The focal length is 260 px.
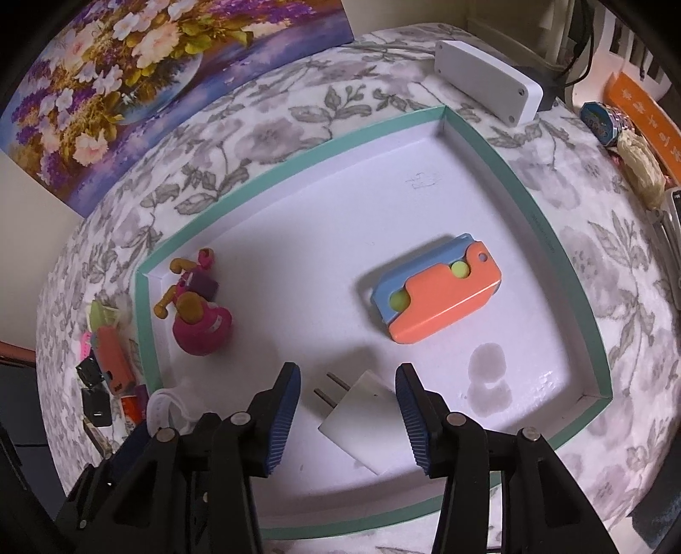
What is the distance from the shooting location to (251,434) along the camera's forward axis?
0.072 m

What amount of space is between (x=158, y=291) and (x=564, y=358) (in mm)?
328

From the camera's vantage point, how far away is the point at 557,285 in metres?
0.123

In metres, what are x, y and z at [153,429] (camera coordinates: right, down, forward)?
(-0.132, 0.089, 0.127)

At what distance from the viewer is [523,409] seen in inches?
4.87

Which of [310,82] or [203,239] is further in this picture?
[310,82]

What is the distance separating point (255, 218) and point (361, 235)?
0.087 metres

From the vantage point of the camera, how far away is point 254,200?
17.9cm

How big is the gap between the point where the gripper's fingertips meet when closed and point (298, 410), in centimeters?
5.1

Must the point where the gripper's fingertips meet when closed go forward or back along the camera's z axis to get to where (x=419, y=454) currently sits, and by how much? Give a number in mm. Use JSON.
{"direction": "back", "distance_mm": 56}

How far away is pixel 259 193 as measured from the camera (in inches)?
6.87

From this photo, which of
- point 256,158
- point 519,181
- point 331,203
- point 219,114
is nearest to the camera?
point 519,181

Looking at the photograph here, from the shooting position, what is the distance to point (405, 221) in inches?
6.43

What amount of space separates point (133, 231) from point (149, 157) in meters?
0.150

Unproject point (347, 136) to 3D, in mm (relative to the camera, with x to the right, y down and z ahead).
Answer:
(1, -114, 156)

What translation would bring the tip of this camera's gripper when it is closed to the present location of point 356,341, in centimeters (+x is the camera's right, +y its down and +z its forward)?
(0.6, -1.2, 2.5)

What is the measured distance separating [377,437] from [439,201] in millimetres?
150

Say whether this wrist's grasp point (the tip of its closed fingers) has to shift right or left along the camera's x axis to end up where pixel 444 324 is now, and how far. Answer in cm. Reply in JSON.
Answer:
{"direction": "right", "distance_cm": 5.1}

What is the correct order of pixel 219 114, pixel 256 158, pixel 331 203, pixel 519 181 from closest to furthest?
pixel 519 181 → pixel 331 203 → pixel 256 158 → pixel 219 114

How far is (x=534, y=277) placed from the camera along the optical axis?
13.7 centimetres

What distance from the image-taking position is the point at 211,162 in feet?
0.737

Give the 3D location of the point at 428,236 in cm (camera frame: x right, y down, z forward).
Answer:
(5.4, -4.1, 15.8)

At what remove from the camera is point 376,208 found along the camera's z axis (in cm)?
17.0

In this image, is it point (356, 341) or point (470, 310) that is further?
point (356, 341)

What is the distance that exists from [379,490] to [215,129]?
389 millimetres

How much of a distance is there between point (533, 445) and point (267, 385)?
15.2cm

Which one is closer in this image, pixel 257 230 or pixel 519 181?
pixel 519 181
